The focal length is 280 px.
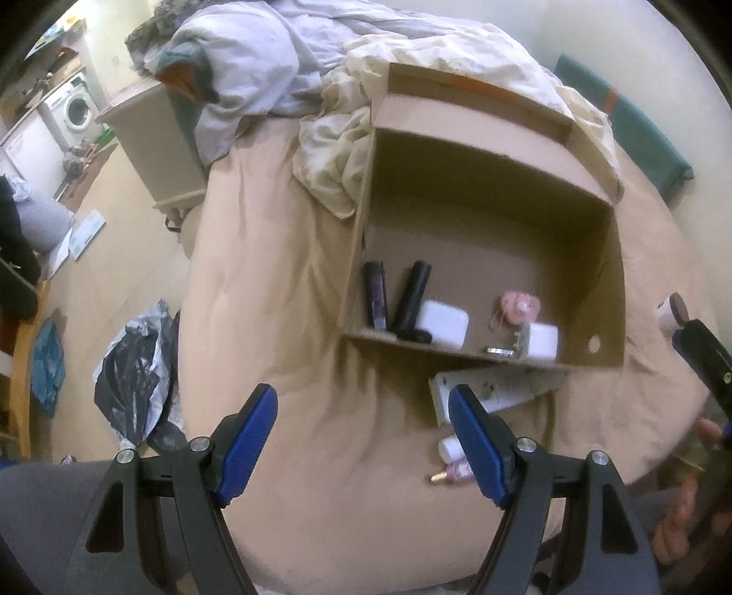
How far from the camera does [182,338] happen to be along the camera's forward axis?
270 mm

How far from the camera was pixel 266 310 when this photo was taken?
278 mm

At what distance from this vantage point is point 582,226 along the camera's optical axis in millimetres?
261

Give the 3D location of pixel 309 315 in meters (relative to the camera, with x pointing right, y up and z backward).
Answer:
(-0.054, -0.003, -0.278)

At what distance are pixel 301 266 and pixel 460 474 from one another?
0.264 metres

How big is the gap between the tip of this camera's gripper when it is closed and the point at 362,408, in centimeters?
12.7

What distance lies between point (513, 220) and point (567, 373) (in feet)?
0.658

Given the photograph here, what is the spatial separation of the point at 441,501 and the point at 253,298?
0.914ft

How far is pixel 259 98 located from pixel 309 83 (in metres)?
0.138

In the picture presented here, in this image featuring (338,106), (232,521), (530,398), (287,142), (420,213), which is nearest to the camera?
(232,521)

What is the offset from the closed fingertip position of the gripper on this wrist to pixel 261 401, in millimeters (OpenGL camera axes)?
(-37, 2, 36)

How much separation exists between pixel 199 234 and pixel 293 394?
0.254 m

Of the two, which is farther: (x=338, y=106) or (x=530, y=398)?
(x=338, y=106)

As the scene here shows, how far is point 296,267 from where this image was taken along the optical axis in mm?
300

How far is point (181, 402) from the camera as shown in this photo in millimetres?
240

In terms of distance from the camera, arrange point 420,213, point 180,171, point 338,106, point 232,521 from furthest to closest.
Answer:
point 180,171 > point 338,106 > point 420,213 > point 232,521

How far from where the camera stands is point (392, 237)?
0.988 feet

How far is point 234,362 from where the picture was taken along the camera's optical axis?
0.835ft

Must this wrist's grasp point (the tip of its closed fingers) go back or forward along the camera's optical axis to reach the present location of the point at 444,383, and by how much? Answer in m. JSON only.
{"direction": "forward", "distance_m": 0.096}

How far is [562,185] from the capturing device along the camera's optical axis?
21.1cm

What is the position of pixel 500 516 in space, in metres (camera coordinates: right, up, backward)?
(0.139, -0.207, -0.205)

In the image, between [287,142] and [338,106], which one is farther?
[287,142]

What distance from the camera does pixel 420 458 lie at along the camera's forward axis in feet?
0.753

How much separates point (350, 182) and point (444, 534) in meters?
0.390

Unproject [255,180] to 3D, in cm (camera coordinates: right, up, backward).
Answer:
(-15.5, 18.9, -35.4)

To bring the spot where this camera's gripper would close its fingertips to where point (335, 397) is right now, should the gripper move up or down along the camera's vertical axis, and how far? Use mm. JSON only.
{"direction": "down", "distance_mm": 43}

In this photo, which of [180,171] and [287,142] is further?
[180,171]
